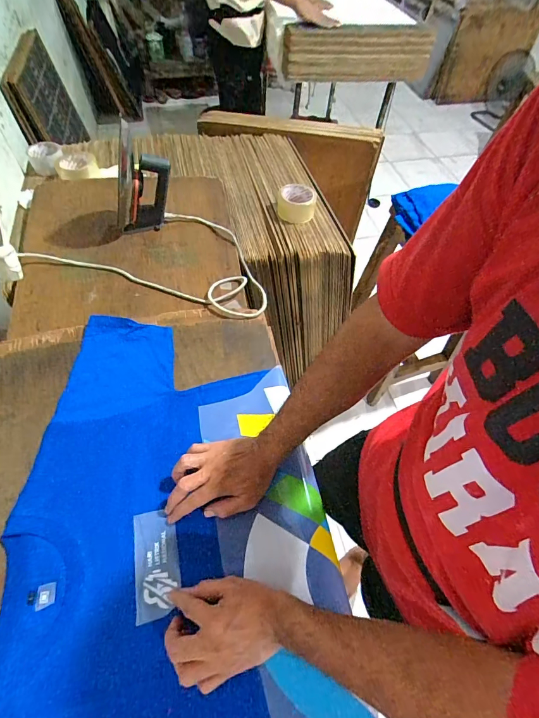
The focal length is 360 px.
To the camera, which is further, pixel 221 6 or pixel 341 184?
pixel 221 6

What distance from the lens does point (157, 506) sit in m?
0.514

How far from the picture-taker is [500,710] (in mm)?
241

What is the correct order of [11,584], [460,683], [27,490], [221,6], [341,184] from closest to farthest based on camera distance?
[460,683], [11,584], [27,490], [341,184], [221,6]

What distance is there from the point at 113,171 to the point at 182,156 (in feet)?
0.787

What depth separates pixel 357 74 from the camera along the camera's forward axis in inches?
56.33

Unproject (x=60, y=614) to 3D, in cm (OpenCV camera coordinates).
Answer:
(-25.8, 31.6, 44.2)

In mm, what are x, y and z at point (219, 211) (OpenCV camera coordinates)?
(-122, -359, 868)

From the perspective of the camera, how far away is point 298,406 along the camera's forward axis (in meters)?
0.469

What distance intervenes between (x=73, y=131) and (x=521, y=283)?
7.311 feet

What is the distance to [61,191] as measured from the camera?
84.9 centimetres

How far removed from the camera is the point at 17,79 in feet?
4.676

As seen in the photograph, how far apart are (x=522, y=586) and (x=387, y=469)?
0.239 metres

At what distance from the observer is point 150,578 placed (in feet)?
1.522

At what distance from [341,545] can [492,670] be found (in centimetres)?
106.5

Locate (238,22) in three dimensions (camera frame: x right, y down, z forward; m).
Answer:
(-0.130, -1.394, 1.479)

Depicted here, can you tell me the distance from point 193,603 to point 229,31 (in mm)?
2006

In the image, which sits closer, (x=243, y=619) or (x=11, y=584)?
(x=243, y=619)

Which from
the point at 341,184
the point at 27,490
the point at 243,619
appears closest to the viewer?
the point at 243,619

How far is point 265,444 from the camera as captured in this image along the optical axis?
50.8 centimetres

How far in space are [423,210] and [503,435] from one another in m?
0.834

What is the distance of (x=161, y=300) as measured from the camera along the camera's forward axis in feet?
2.377
